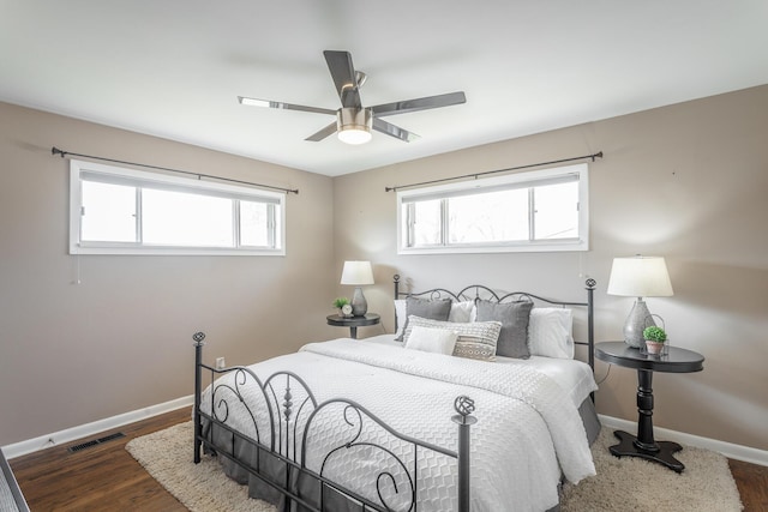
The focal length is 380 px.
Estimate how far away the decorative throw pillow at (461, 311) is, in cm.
351.8
